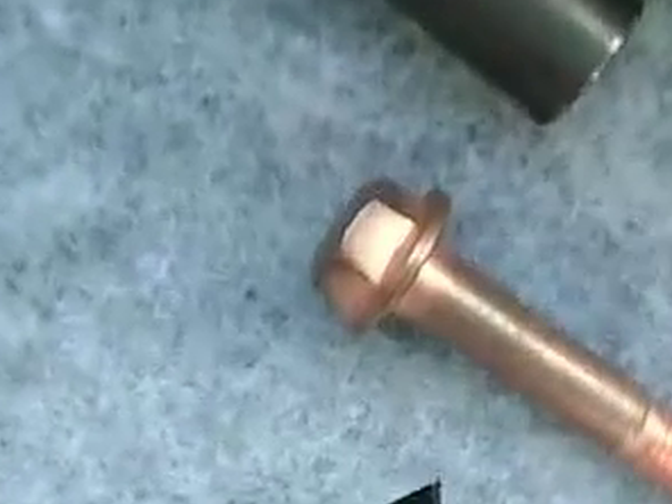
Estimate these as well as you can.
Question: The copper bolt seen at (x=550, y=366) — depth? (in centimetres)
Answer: 12.4 cm, roughly.

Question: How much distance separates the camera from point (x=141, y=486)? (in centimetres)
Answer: Close to 14.6 cm.

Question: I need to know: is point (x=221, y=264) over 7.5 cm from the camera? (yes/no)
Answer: yes

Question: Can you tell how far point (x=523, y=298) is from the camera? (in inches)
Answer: It's 5.1 in away.

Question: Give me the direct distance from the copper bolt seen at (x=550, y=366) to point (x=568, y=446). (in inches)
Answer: My estimate is 0.7 in.

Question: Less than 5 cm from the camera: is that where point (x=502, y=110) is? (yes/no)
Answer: no

